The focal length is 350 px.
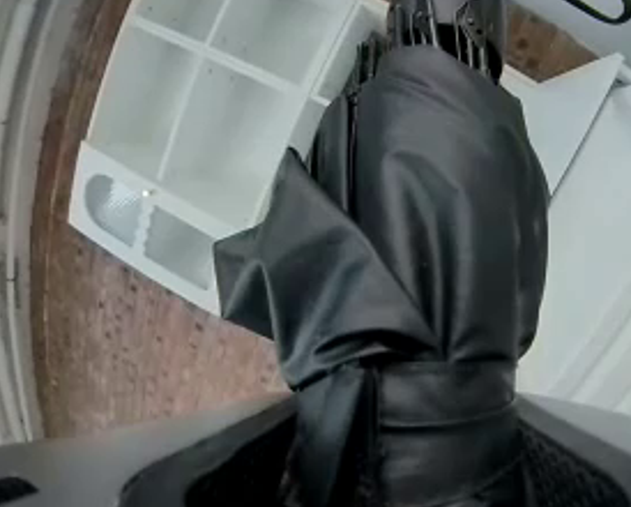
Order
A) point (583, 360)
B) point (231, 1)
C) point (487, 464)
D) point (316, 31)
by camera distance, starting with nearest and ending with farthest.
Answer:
point (487, 464) < point (583, 360) < point (231, 1) < point (316, 31)

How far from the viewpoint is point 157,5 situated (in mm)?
994

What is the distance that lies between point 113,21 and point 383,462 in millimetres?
1839

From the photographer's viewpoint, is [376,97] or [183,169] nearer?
[376,97]

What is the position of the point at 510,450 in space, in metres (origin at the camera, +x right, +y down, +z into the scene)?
(0.052, 0.058, 0.083)

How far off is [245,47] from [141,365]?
1.60 meters

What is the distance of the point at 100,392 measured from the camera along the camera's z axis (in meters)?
1.98

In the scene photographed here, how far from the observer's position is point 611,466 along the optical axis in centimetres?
5.3

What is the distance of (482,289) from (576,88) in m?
0.68

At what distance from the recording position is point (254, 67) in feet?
2.94

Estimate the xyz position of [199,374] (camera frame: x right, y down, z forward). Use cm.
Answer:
(-58.3, 59.0, 172.5)

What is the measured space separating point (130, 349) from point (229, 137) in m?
1.24

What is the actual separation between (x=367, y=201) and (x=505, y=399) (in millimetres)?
69

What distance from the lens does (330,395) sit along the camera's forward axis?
0.300 ft

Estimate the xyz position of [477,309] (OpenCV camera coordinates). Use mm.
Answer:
(42, 16, 86)

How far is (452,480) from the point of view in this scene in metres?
0.08

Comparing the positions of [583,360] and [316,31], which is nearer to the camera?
[583,360]

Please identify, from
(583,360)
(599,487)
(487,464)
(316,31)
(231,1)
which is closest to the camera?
(599,487)

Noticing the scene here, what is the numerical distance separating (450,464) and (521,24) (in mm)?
1375

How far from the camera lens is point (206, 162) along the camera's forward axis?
1.25 meters

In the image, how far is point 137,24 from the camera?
0.96 meters

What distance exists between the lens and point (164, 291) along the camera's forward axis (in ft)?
5.29

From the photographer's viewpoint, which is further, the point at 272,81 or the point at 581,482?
the point at 272,81
